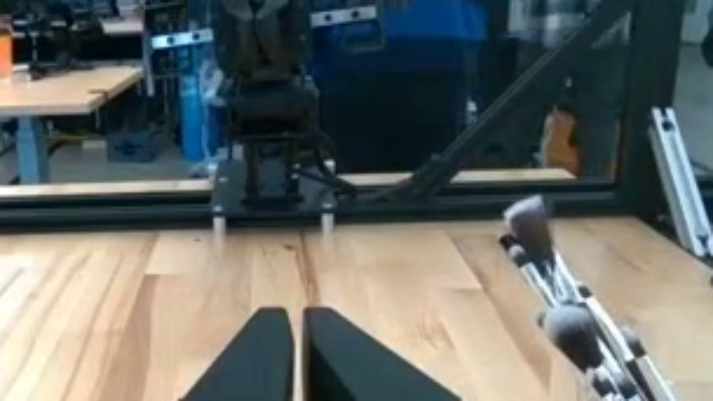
Q1. Compared to the spot at pixel x=120, y=364, how much farther from the lens is the spot at pixel x=629, y=62? Measure in millimeters. No need to be exact. Reply in plain English.
A1. Approximately 271 mm.

Q2. Compared to the spot at pixel x=155, y=381, how much farther from the lens is the spot at pixel x=287, y=179? Measure in millimeters. No need to be exact. Reply in plain English.
A2. Approximately 282 mm.

Q3. Compared to the spot at pixel x=315, y=392, how much farther from the lens is the spot at pixel x=235, y=186? Measure in millimeters. No need to be exact. Reply in plain English.
A3. Approximately 671 mm.

Q4. Not the pixel distance, the real one: how far is the spot at pixel x=71, y=226 from the spot at pixel x=315, y=392? Measure in millimeters. No need to be exact. Reply in plain English.
A4. My estimate is 706 mm.

